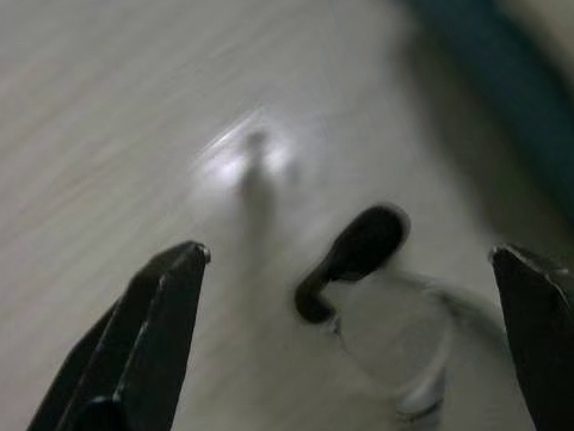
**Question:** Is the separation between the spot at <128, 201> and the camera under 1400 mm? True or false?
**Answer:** True

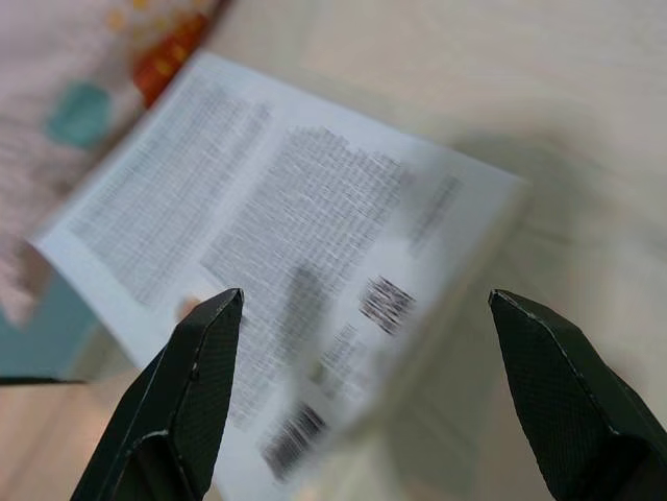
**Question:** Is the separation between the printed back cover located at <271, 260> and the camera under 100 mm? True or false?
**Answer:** False

